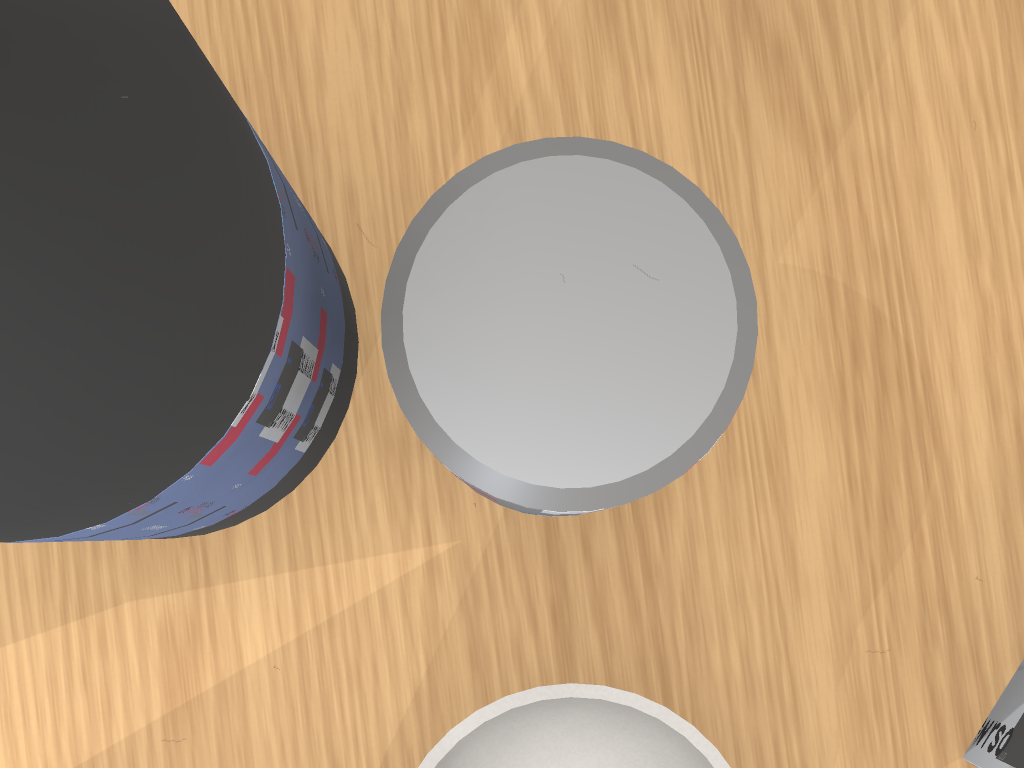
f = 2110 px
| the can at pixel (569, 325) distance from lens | 36.5 centimeters |
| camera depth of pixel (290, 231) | 34.4 centimeters |
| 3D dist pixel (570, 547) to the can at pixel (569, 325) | 12.8 centimeters |
